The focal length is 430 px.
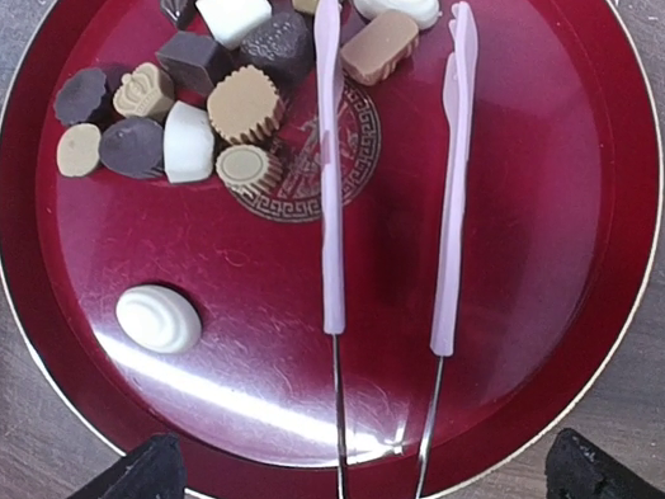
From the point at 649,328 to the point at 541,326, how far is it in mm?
59

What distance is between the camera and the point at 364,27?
171 millimetres

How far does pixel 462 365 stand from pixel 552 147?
9.9 cm

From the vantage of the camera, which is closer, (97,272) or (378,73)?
(378,73)

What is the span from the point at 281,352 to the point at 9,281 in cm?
13.2

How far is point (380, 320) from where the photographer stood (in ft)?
0.553

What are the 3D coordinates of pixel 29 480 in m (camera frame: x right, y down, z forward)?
(-0.181, 0.138, 0.187)

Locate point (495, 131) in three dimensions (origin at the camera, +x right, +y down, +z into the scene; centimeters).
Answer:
(6.8, -4.9, 16.6)

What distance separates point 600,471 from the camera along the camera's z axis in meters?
0.066

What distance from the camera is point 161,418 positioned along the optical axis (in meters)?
0.175

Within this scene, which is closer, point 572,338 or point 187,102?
point 572,338

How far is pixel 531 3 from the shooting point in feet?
0.540

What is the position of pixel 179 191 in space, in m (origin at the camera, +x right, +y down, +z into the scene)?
(-0.066, -0.025, 0.178)

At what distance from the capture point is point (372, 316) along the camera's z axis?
16.9 centimetres

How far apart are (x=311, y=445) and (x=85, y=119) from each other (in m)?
0.171

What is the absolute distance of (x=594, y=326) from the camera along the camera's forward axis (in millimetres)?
147

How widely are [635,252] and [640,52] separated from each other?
108 millimetres

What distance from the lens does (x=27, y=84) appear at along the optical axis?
17.1cm

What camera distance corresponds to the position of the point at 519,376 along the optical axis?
0.162m

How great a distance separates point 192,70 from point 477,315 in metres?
0.150

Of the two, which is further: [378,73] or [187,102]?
[187,102]
